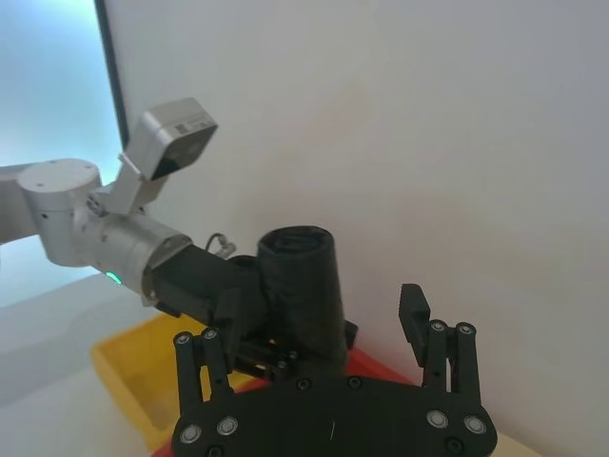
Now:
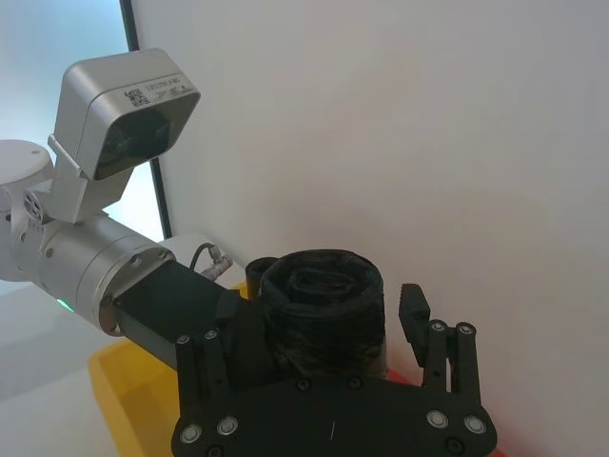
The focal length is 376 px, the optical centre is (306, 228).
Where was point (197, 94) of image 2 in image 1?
[216, 126]
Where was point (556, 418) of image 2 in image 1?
hidden
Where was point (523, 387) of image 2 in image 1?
hidden
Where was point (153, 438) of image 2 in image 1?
[148, 417]
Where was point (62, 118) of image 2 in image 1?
[130, 141]
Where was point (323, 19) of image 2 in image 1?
[292, 70]
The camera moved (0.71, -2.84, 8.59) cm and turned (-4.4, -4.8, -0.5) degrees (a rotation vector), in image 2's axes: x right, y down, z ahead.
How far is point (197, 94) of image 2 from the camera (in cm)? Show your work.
In image 1: (216, 126)
Lens distortion: small
With the camera's turn undone = (216, 126) rotated by (4.4, 4.8, 0.5) degrees = (248, 96)
Parallax in x = 248 - 197 = 51 px
Pixels from centre = 248 - 306 = -58 px
Depth = (focal length * move right - pixels from centre * move ahead) / parallax = (376 * 0.71 - (-58) * 8.59) / 51 = (266.96 - (-498.22)) / 51 = 765.18 / 51 = 15.0 cm
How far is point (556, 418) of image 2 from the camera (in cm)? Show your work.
In image 1: hidden, so can't triangulate
Depth by eye ≈ 28.6 cm
